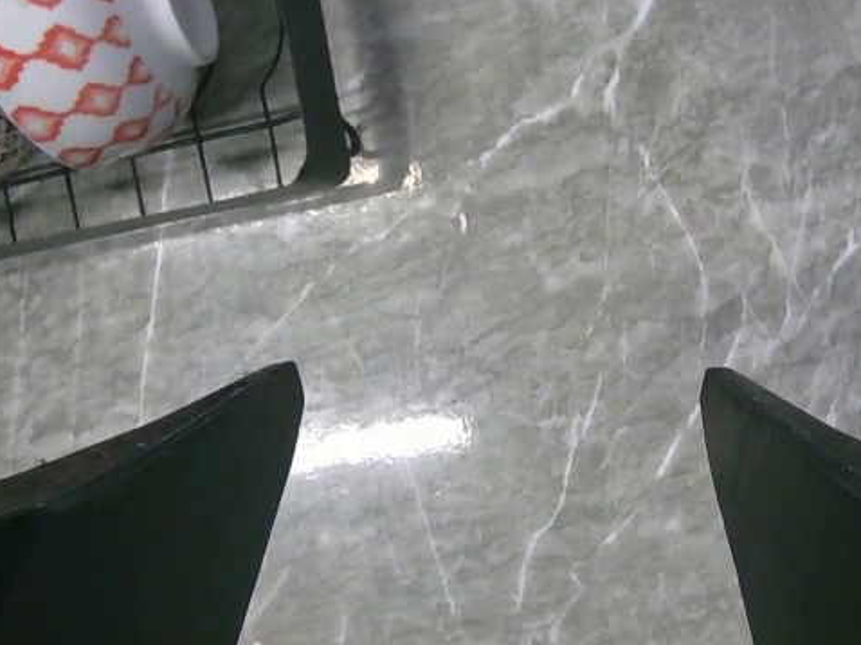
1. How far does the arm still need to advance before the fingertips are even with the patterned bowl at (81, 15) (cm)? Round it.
15 cm or so.
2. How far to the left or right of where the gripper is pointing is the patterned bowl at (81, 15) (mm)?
148 mm to the left, approximately.
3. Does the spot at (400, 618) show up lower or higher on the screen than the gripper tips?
In the image, the spot at (400, 618) appears lower than the gripper tips.
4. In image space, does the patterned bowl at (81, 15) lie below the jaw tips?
No.
